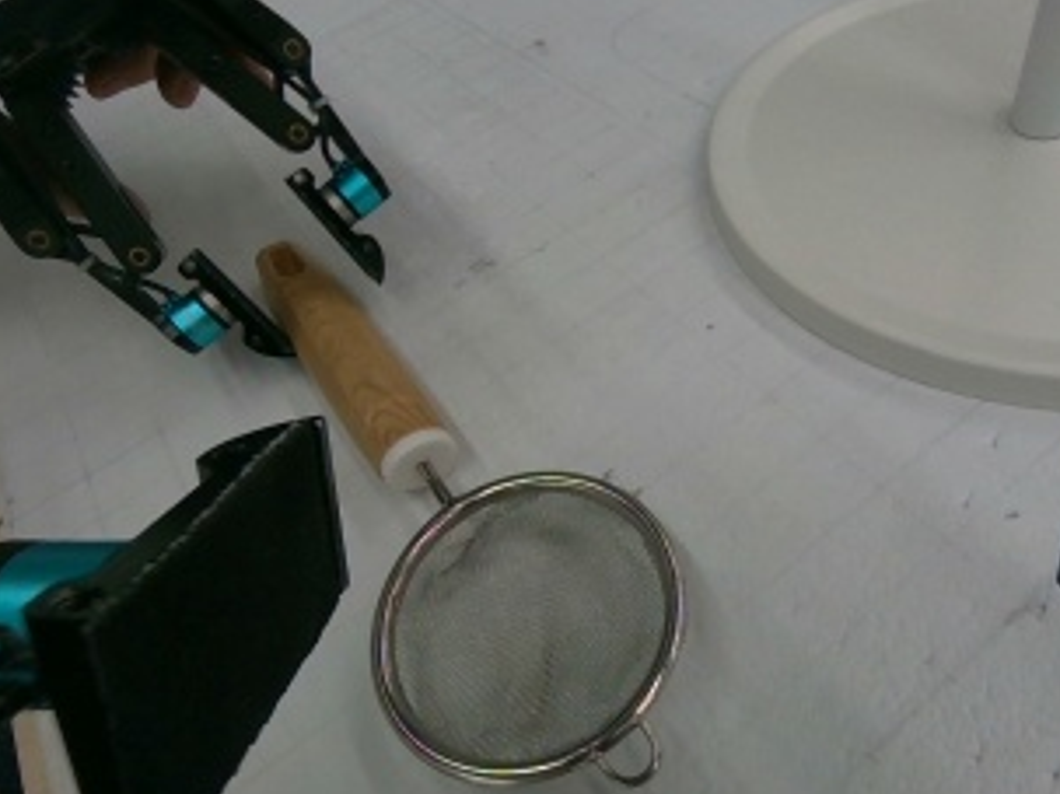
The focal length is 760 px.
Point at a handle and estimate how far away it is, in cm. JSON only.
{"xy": [358, 369], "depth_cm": 21.0}
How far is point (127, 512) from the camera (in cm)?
21.5
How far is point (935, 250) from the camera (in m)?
0.212
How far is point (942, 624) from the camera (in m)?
0.160
